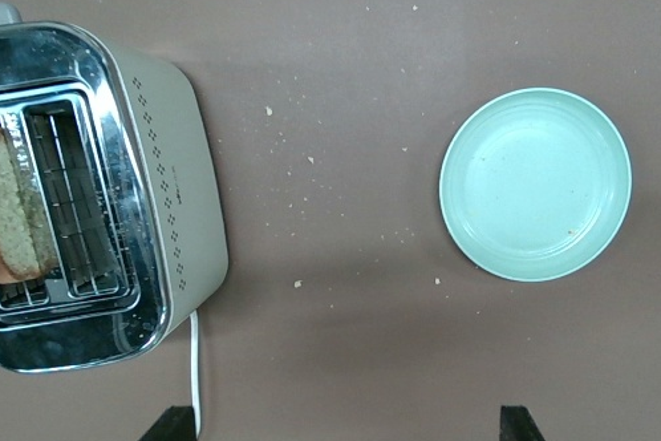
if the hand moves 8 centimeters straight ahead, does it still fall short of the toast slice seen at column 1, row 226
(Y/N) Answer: Y
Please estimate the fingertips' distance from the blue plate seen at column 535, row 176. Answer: approx. 43.0 centimeters
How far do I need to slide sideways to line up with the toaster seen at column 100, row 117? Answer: left: 18.5 centimeters
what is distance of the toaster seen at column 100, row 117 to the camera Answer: approx. 35.2 centimeters
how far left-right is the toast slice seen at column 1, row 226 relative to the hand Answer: left: 23.7 centimeters
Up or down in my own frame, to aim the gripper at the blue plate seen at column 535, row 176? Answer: up
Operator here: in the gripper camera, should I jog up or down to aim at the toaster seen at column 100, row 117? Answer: up
